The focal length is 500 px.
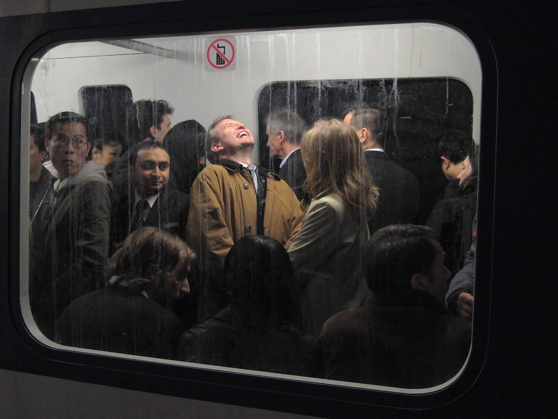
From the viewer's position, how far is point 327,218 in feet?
4.66

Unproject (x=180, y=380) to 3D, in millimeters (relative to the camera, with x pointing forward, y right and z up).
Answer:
(1524, -299, -518)

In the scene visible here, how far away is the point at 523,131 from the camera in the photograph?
1217 millimetres

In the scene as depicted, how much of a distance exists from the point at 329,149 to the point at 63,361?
112 centimetres

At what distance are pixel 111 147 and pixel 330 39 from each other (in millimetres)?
763

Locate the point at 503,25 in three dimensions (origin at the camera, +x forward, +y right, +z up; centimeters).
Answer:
(122, 54, 44)

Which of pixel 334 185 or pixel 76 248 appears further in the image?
pixel 76 248

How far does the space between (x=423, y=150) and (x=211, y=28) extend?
69 cm

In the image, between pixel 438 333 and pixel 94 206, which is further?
pixel 94 206

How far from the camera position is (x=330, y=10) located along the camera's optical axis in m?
1.33

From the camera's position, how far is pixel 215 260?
1.53 metres

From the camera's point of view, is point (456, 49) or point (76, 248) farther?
point (76, 248)

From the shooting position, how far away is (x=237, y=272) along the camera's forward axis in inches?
59.4

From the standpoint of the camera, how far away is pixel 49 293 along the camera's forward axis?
5.67 feet

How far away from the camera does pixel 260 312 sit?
1.49 metres

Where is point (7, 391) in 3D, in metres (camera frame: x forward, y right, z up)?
(1.74, -0.95, -0.63)

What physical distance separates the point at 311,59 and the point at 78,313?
3.68ft

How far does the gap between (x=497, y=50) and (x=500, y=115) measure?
0.51ft

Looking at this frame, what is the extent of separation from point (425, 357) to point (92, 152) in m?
1.19

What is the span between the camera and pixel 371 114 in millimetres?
1350

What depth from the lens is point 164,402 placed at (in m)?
1.54
